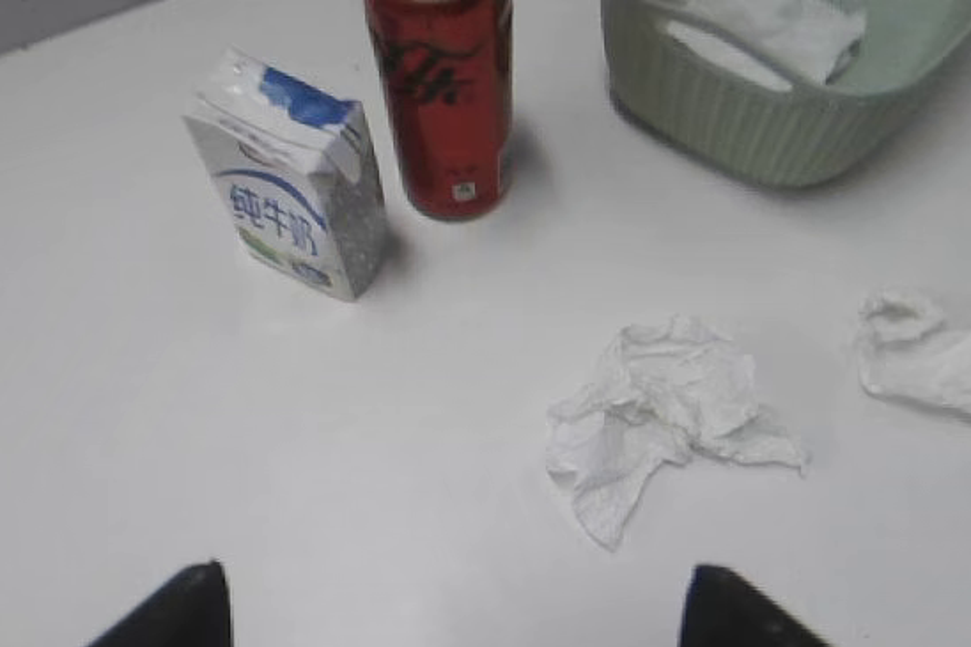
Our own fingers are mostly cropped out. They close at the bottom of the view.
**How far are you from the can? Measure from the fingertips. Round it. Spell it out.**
Ten inches

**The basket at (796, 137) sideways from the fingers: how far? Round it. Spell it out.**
Six inches right

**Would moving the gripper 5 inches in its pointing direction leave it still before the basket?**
Yes

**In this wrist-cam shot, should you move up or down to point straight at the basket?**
Up

